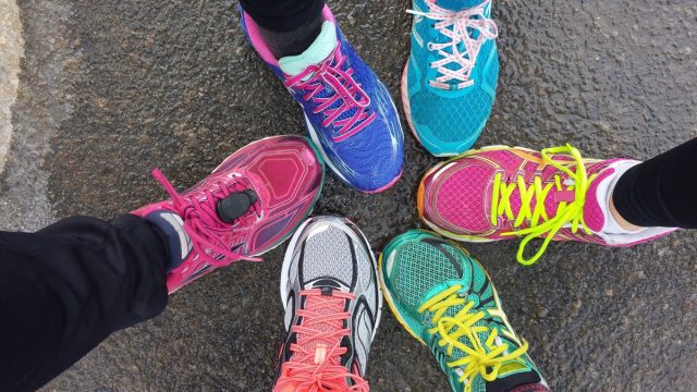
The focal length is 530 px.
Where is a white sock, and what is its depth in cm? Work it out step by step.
Position in the image: (608, 195)
Edge pixels: (611, 233), (615, 162)
Span in pixels = sqrt((615 - 611)^2 + (233 - 162)^2) = 71 px
Real span: about 6.9 cm
Depth = focal length * real span / span in pixels = 530 * 6.9 / 71 = 51.5 cm
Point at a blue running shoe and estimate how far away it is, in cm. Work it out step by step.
Position in the image: (340, 107)
Edge pixels: (242, 11), (394, 181)
Span in pixels = sqrt((394 - 242)^2 + (181 - 11)^2) = 228 px
Real span: about 24.8 cm
Depth = focal length * real span / span in pixels = 530 * 24.8 / 228 = 57.6 cm
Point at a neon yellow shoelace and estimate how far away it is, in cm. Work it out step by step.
Position in the image: (540, 195)
Edge pixels: (501, 234), (585, 167)
Span in pixels = sqrt((585 - 501)^2 + (234 - 167)^2) = 107 px
Real span: about 11.5 cm
Depth = focal length * real span / span in pixels = 530 * 11.5 / 107 = 57.0 cm
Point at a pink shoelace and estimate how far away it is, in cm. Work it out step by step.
Position in the image: (207, 221)
Edge pixels: (158, 169), (236, 259)
Span in pixels = sqrt((236 - 158)^2 + (259 - 169)^2) = 119 px
Real span: about 11.9 cm
Depth = focal length * real span / span in pixels = 530 * 11.9 / 119 = 53.0 cm
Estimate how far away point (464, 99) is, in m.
0.583
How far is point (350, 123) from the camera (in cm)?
57.3
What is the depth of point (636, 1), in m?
0.640
